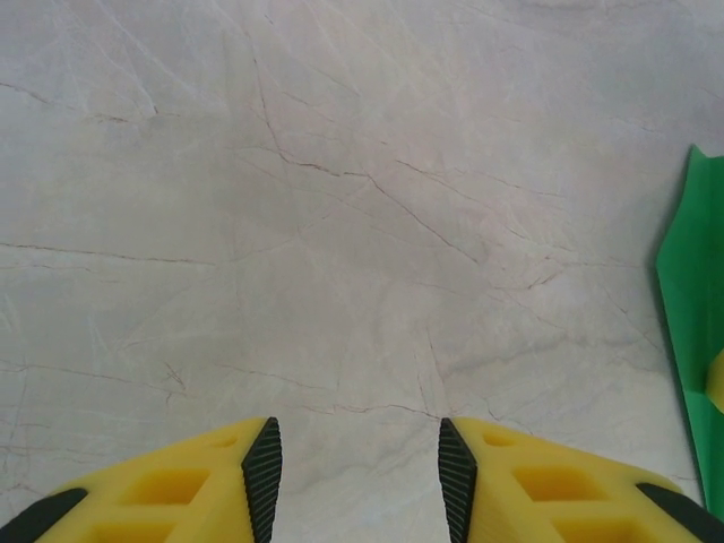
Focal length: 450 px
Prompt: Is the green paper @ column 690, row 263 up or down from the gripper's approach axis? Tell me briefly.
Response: Move down.

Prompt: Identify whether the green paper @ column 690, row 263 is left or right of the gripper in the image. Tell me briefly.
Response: Confirmed: right.

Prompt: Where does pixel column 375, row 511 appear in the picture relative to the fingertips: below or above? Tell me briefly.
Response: In the picture, pixel column 375, row 511 is below the fingertips.

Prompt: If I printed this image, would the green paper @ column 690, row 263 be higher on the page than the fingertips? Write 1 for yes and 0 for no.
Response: 1.

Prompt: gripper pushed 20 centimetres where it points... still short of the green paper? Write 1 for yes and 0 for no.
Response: 0

